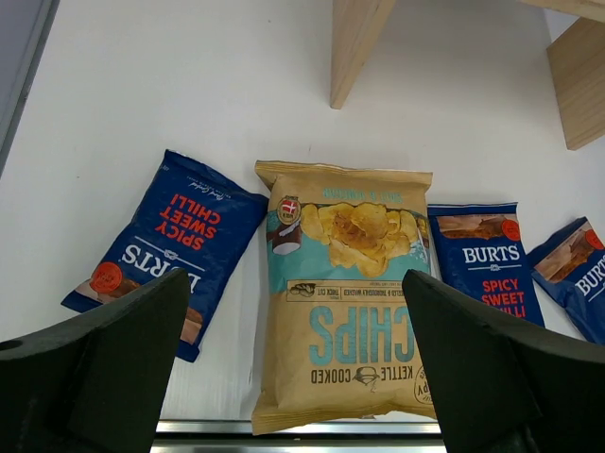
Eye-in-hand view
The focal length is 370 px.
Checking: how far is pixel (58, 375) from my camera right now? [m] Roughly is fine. The depth is 0.07 m.
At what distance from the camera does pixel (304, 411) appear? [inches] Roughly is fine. Pixel (304, 411) sits about 13 in away.
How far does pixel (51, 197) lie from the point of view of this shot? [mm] About 394 mm from the camera.
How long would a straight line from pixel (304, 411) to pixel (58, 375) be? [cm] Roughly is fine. 31 cm or so.
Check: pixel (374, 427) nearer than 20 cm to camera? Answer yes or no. no
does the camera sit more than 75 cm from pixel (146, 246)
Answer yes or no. no
